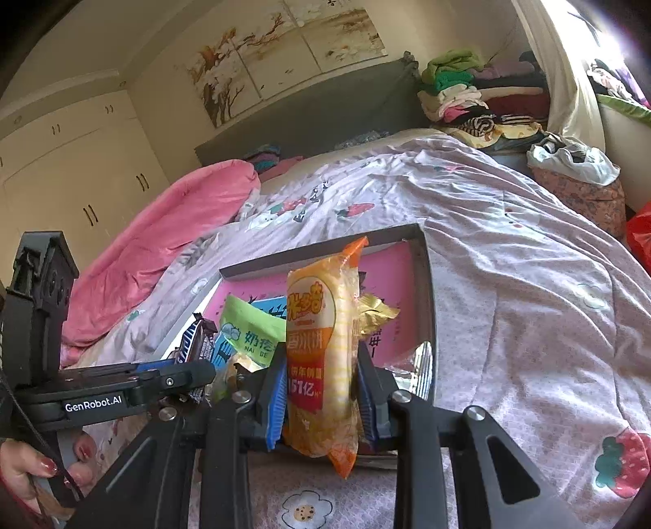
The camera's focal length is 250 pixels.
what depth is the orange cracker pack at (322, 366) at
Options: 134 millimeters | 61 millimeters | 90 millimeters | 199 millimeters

90 millimeters

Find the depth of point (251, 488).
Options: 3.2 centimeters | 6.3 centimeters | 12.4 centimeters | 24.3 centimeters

12.4 centimeters

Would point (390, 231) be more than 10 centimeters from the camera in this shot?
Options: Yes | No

Yes

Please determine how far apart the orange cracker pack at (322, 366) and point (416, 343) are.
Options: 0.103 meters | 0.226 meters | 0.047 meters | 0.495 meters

0.103 meters

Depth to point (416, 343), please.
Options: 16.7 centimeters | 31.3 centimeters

16.7 centimeters

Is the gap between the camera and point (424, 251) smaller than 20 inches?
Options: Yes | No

Yes

